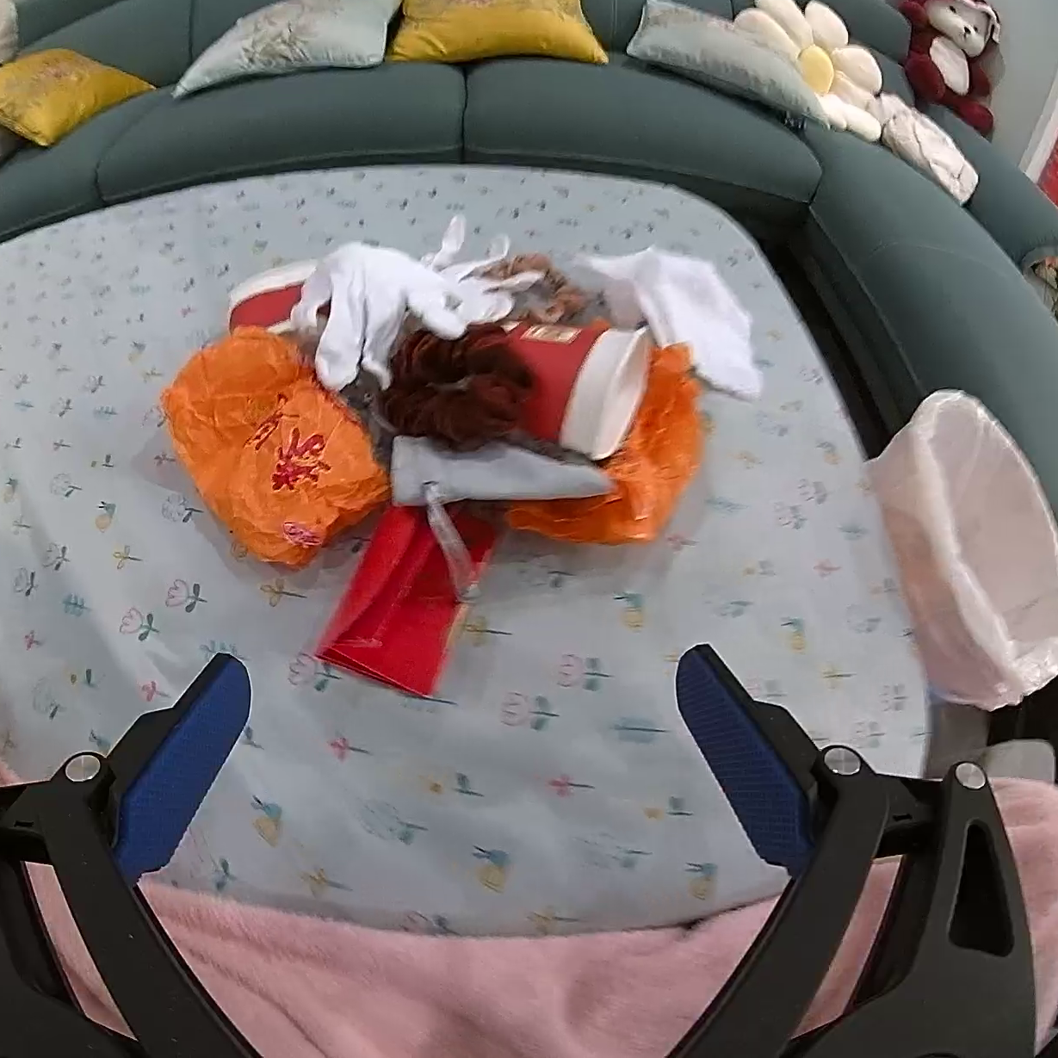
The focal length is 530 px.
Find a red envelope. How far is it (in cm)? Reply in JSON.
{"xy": [402, 607], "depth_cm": 23.8}
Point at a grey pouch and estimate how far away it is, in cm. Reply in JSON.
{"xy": [501, 473], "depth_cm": 23.9}
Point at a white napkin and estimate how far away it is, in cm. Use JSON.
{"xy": [703, 314], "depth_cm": 32.4}
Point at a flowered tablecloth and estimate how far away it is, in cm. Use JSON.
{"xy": [27, 491], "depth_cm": 26.6}
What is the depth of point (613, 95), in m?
0.707
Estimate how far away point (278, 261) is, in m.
0.374
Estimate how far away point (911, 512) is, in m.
0.250
